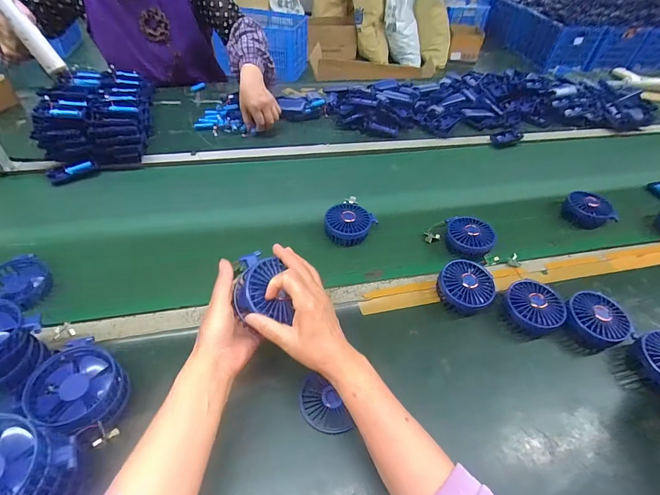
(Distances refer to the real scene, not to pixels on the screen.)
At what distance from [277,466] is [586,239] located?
73.4 cm

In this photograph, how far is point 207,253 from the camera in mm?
771

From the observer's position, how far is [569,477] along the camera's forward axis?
0.442 meters

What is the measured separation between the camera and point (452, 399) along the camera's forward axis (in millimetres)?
497

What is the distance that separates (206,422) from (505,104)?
3.724 ft

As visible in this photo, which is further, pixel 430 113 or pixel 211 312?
pixel 430 113

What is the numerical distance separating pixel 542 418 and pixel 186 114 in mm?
1000

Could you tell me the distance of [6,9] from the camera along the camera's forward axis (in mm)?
687

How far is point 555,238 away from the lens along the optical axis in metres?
0.802

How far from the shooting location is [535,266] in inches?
25.85

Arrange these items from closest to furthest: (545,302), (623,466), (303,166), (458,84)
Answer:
1. (623,466)
2. (545,302)
3. (303,166)
4. (458,84)

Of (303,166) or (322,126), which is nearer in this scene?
(303,166)

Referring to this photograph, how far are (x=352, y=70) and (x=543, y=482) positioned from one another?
129.7 centimetres

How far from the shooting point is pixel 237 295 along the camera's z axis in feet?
1.421

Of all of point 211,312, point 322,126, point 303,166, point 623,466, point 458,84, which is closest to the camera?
point 211,312

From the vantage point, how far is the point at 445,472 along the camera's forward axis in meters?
0.364

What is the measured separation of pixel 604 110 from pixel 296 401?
116.8 cm

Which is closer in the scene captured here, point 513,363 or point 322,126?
point 513,363

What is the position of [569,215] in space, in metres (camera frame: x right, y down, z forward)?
(0.518, -0.070, 0.774)

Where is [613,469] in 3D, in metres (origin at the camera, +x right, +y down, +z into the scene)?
(0.354, 0.276, 0.446)

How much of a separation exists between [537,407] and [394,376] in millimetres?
196

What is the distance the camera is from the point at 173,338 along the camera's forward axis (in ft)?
1.766

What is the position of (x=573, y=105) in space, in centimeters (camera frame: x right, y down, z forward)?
(71.4, -41.6, 104.8)
